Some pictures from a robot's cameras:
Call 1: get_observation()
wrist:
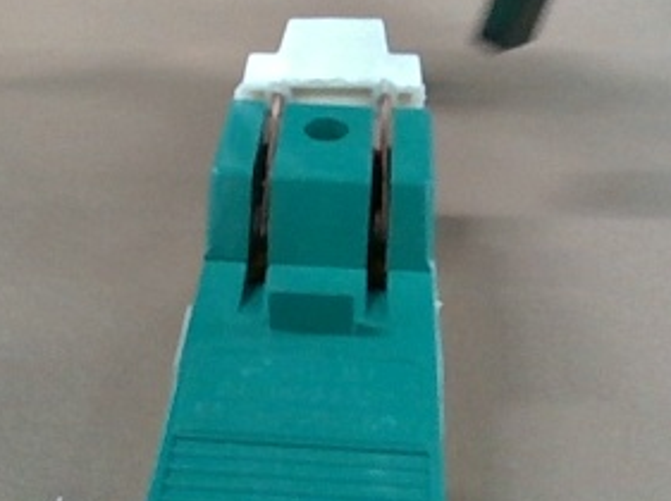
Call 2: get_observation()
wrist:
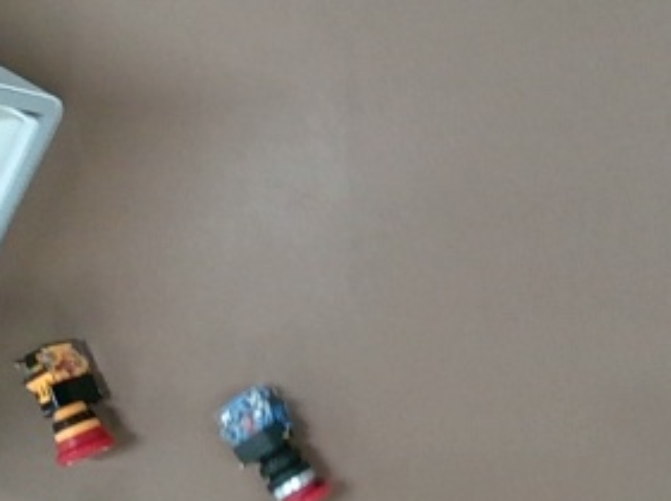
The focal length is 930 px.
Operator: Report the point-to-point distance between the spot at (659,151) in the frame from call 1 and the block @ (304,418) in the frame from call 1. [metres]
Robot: 0.167 m.
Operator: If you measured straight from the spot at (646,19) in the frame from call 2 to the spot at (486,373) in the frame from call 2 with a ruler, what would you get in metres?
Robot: 0.219 m.
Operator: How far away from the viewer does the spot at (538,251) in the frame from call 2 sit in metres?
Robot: 0.536 m.
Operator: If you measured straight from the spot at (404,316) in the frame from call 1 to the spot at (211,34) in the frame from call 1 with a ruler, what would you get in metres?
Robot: 0.188 m.
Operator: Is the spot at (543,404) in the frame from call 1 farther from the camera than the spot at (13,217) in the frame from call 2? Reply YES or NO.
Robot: NO.
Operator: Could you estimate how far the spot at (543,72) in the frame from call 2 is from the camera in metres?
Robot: 0.532 m.
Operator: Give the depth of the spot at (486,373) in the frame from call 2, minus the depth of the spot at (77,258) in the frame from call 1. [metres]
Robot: 0.325 m.
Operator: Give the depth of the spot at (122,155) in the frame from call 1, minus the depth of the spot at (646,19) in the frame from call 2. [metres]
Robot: -0.260 m.
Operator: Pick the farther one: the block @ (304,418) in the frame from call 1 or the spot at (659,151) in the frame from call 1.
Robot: The spot at (659,151) in the frame from call 1.
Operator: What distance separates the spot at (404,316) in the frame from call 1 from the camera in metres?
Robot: 0.162 m.
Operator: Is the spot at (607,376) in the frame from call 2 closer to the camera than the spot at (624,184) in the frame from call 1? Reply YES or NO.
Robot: NO.
